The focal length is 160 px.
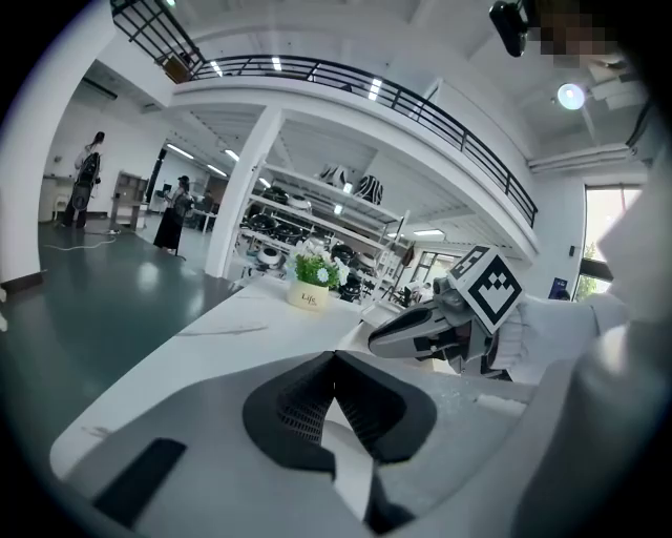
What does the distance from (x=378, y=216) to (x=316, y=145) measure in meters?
1.812

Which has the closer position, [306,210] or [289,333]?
[289,333]

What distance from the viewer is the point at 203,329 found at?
22.0cm

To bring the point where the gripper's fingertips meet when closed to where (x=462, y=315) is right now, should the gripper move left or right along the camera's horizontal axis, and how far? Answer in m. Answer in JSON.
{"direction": "right", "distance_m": 0.122}

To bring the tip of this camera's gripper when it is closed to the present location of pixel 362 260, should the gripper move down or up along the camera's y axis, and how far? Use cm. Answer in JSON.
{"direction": "up", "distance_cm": 18.7}

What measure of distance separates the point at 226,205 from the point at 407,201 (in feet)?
11.047

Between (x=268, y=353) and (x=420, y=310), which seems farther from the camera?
(x=268, y=353)

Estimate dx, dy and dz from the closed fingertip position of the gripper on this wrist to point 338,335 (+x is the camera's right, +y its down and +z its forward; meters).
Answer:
(0.002, 0.108, 0.265)

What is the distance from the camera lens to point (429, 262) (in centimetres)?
470.0

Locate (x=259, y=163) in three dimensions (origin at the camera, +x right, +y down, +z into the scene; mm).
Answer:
(-917, -1315, 1630)

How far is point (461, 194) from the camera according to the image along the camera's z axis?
1.758 metres

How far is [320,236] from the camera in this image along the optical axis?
6.569ft

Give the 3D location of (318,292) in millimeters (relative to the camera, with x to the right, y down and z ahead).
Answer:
(-46, 64, 452)

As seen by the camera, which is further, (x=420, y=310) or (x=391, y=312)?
(x=391, y=312)

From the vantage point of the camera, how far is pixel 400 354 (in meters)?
0.171

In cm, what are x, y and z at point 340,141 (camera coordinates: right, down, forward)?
(9.8, -207.9, 214.5)

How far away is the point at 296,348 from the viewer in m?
0.282

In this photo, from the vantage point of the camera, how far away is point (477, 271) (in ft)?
0.388

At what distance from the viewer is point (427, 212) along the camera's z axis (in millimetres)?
3220

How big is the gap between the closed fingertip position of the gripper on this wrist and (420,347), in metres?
0.107

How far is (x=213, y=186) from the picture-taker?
4307mm

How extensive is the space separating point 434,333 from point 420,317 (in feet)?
0.174

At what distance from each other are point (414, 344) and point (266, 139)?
2.368m

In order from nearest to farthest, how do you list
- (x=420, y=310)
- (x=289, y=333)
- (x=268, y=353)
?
(x=420, y=310) < (x=268, y=353) < (x=289, y=333)

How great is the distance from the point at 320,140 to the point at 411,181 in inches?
67.12

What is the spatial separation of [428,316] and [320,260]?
31.7 centimetres

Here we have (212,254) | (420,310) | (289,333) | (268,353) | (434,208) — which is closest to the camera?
(420,310)
